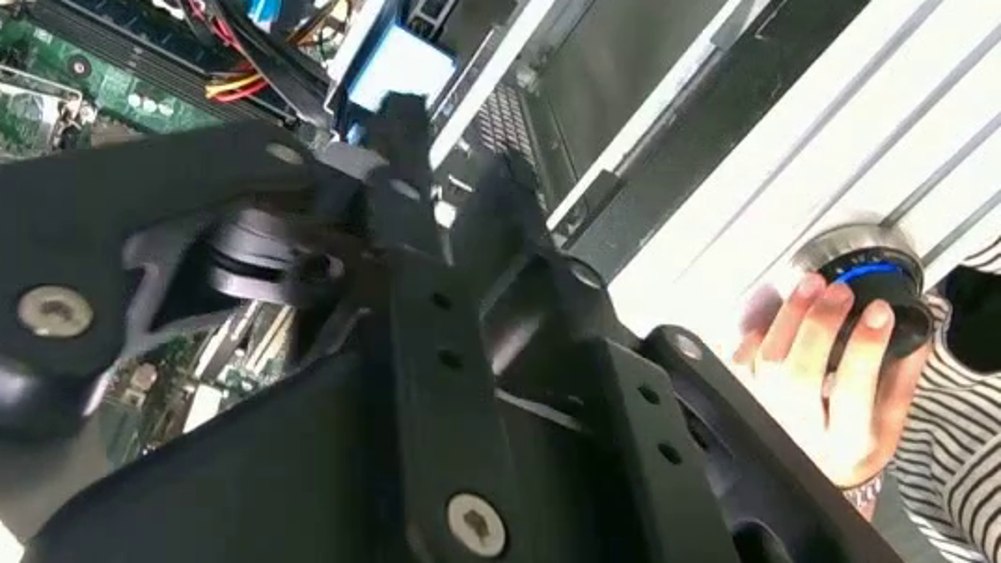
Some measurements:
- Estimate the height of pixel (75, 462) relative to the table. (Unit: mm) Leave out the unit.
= 311
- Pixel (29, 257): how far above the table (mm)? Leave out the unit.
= 297
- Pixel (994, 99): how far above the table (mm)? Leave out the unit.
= 0
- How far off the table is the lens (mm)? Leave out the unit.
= 356
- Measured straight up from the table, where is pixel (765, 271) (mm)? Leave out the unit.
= 0
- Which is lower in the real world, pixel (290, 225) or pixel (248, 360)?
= pixel (248, 360)
